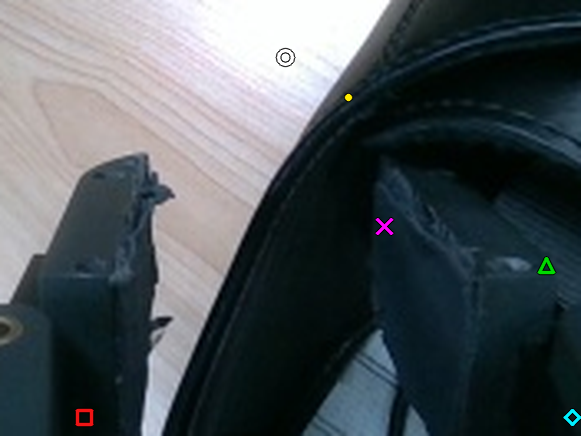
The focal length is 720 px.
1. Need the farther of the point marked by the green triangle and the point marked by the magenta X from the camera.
The point marked by the magenta X
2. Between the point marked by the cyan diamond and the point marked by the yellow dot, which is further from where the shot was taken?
The point marked by the yellow dot
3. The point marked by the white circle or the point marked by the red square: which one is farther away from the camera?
The point marked by the white circle
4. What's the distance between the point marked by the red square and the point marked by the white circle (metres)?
0.145 m
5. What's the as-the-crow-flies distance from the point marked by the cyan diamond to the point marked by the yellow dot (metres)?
0.043 m
